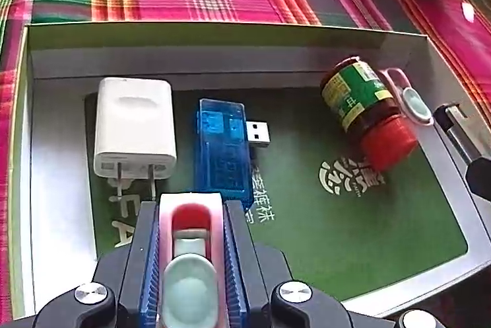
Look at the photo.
**To make the red-capped jar's bounding box enclose the blue USB tester as well, do you extend it on the left or right side?**
Left.

**If the white charger is handed over to where the blue USB tester sits, which way does it travel in the image, left or right?**
Right.

**Which way would a fan aimed from the white charger at the red-capped jar push the air, left or right as seen by the camera?**
Right.

**Turned upside down by a half turn, would the image show the pink clip in its right half?**
No.

